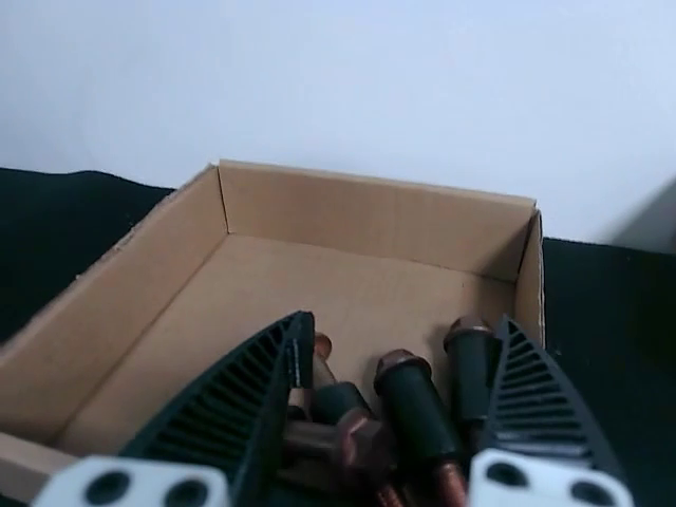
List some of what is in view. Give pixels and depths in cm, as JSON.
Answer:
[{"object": "cardboard box", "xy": [371, 216], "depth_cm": 21.8}]

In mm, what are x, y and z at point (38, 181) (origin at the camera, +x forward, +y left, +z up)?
(298, 194, 45)

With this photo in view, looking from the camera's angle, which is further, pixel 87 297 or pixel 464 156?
pixel 464 156

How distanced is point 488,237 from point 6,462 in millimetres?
178

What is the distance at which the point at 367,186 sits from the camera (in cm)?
21.0

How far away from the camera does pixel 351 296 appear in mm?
205

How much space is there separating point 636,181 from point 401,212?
0.371 ft

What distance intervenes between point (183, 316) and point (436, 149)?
143 millimetres

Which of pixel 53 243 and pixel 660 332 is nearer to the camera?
pixel 660 332

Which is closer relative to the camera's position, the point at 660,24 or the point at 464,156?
the point at 660,24

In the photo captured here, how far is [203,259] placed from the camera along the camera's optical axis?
9.01 inches

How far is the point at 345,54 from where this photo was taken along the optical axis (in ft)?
0.721

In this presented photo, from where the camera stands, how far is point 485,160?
0.772 ft

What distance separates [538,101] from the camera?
21.3 centimetres

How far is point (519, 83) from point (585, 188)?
0.063 meters

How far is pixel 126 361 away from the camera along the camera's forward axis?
183 millimetres

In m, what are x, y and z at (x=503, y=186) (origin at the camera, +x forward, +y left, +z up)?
(0.242, -0.078, 0.034)

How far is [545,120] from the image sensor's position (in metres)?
0.217
